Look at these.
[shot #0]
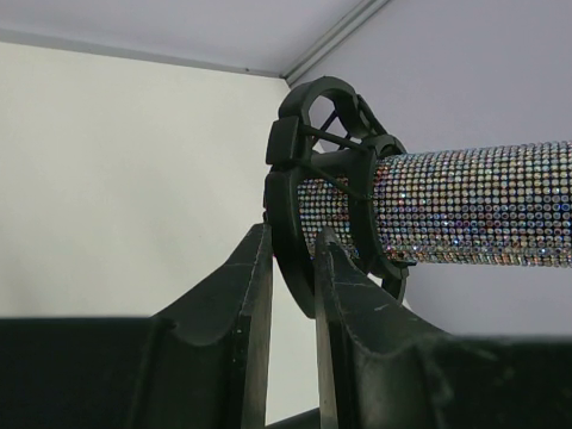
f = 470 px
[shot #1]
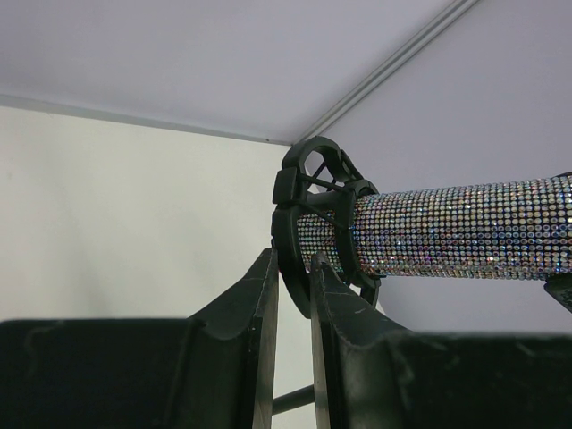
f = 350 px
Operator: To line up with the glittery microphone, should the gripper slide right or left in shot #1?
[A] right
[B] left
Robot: A
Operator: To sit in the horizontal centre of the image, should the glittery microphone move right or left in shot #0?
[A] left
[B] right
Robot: A
